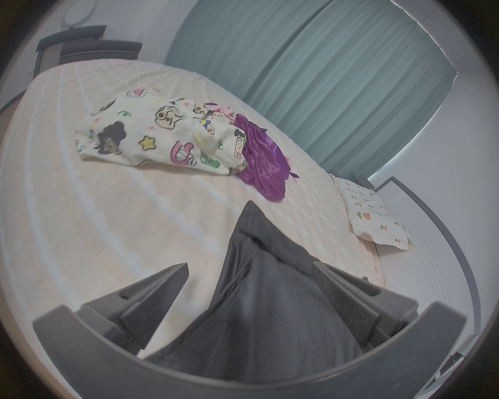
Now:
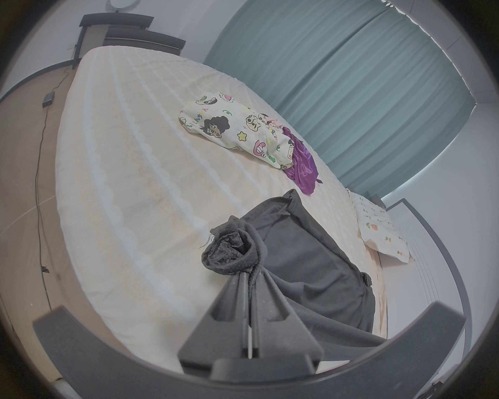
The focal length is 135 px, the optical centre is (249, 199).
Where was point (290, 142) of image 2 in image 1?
[237, 133]
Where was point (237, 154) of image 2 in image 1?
[149, 172]
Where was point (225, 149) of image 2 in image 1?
[130, 168]
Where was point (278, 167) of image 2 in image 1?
[226, 173]
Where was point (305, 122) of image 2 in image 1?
[277, 108]
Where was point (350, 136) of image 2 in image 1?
[327, 117]
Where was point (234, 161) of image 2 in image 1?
[142, 184]
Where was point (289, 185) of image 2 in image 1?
[244, 197]
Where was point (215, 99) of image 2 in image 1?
[114, 100]
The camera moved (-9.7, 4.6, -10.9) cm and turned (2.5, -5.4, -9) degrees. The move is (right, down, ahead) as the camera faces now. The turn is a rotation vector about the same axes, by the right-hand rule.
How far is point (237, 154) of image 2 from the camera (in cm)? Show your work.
Same point in image 1: (149, 172)
Lens distortion: too large to triangulate
Estimated depth ≈ 29.6 cm
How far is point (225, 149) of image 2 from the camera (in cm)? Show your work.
Same point in image 1: (130, 168)
Lens distortion: too large to triangulate
Estimated depth ≈ 28.1 cm
